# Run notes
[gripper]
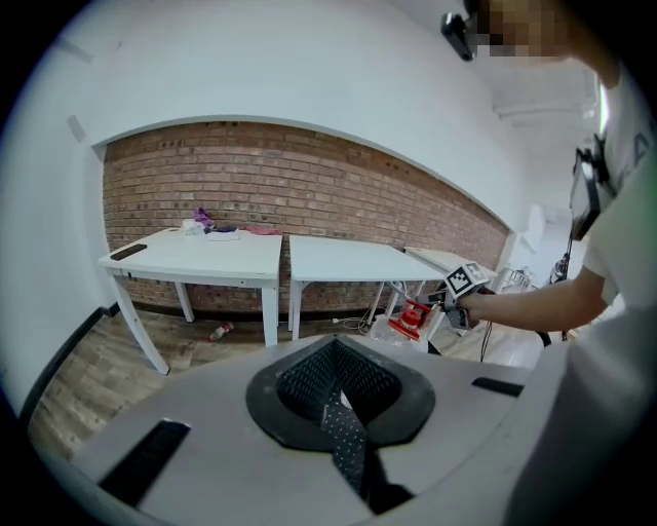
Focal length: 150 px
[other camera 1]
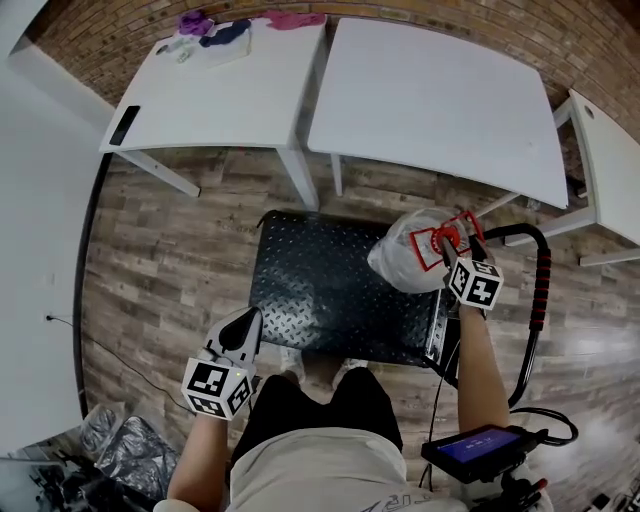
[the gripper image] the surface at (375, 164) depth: 998 mm
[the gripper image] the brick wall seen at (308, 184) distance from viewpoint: 940 mm
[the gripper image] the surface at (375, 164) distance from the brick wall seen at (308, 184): 508 mm
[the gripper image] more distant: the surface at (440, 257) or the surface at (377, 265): The surface at (440, 257)
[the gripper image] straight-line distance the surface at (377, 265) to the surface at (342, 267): 198 mm
